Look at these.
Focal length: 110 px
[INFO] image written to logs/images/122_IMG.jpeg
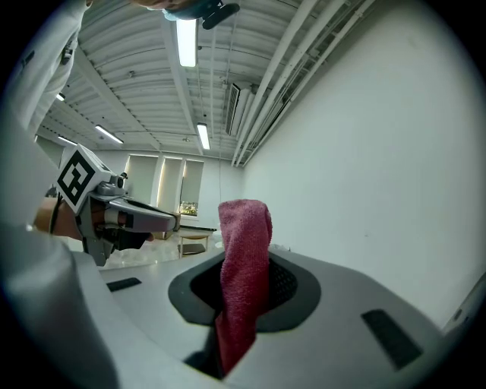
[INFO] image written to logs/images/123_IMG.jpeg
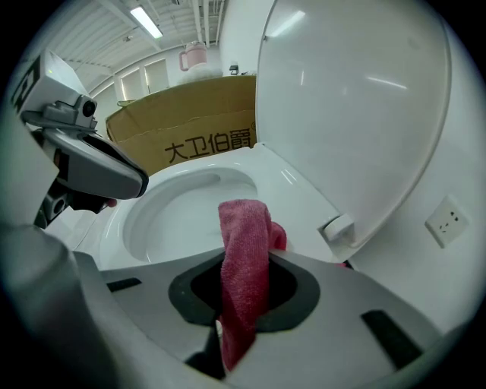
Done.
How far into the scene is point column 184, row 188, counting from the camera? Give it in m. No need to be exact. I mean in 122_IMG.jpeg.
4.2
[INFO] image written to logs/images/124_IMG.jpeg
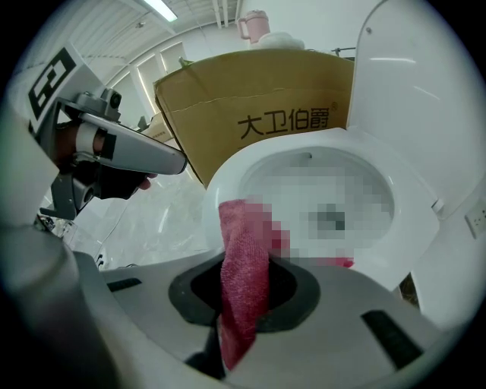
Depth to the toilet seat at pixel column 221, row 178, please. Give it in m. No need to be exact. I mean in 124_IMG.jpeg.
0.2
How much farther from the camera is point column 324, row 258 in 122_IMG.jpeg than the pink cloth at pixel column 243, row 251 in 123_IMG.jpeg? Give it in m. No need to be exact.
0.6
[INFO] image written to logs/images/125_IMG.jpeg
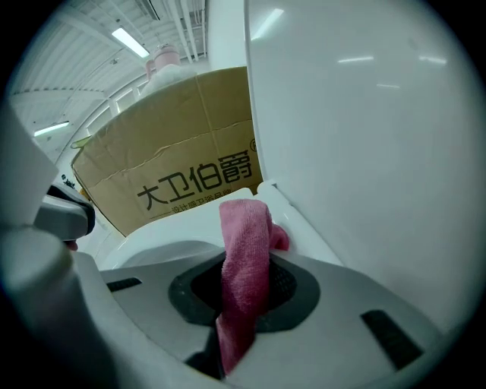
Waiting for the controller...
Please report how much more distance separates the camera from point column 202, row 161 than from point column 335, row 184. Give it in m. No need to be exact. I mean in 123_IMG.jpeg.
0.2
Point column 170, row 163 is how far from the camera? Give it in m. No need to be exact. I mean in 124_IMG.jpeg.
0.1
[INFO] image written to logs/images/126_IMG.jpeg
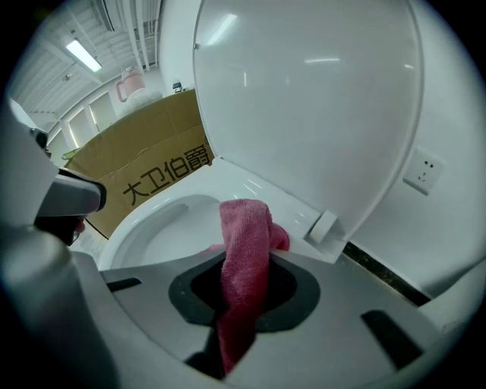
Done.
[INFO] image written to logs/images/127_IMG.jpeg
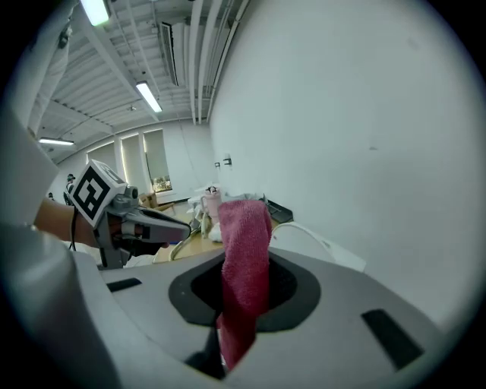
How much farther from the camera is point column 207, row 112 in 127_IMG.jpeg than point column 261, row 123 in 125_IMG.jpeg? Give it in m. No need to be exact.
3.0
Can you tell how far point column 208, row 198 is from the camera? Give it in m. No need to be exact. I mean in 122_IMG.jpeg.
4.3
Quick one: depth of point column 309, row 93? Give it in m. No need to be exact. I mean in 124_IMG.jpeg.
0.3
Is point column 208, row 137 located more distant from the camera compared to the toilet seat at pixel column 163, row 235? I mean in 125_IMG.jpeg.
yes
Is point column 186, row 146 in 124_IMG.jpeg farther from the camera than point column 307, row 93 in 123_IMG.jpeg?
yes
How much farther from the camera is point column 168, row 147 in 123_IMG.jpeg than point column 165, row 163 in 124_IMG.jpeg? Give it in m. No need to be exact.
0.3
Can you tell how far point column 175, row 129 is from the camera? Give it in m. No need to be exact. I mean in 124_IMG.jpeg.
0.3
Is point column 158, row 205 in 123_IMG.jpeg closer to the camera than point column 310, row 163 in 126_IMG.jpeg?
no
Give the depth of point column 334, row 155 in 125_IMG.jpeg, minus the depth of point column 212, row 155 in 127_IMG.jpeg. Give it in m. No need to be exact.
-3.8
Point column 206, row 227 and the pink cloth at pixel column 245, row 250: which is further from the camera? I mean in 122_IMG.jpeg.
point column 206, row 227
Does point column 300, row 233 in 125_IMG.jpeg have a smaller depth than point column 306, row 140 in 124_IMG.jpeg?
yes
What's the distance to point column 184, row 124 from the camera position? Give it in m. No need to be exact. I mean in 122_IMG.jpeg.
2.6
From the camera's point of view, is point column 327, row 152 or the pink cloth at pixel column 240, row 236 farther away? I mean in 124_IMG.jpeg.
point column 327, row 152
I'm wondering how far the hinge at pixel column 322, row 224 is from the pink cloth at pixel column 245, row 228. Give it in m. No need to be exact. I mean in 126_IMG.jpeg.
0.1
